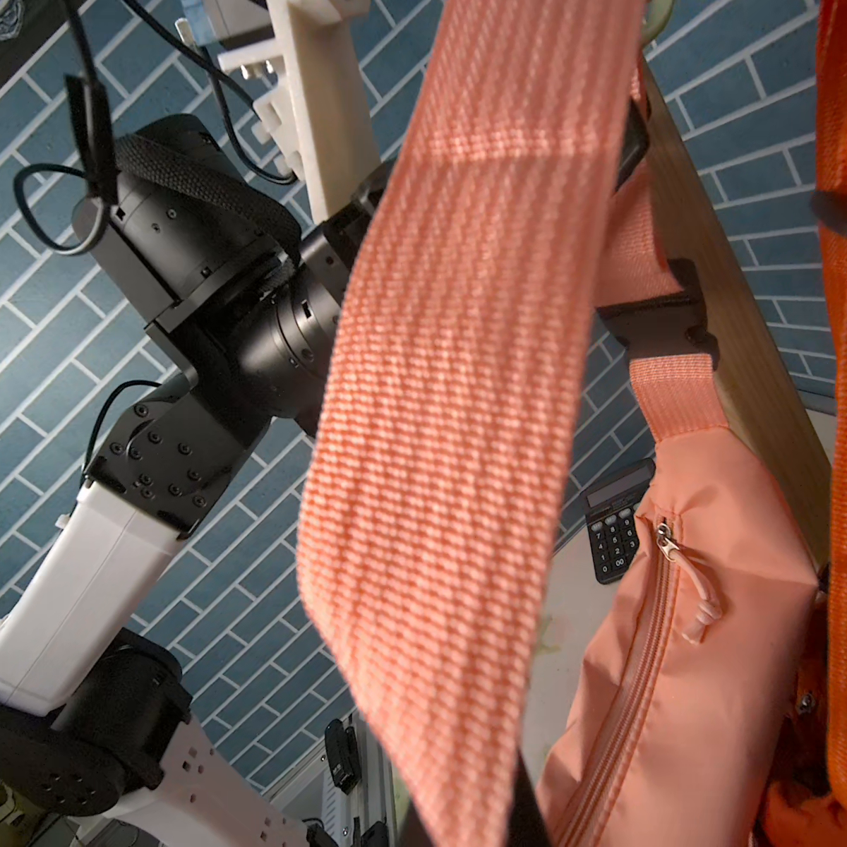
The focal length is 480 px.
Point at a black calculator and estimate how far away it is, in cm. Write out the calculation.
Location: (611, 498)
Endpoints: (598, 581), (620, 472)
Apparent size = √((620 - 598)² + (581 - 472)²) = 111 px
True size ≈ 14.6 cm
Depth = focal length · true size / apparent size = 480 · 14.6 / 111 = 63.1 cm
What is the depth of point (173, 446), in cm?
21.6
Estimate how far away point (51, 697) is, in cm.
27.7
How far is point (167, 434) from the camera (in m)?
0.21
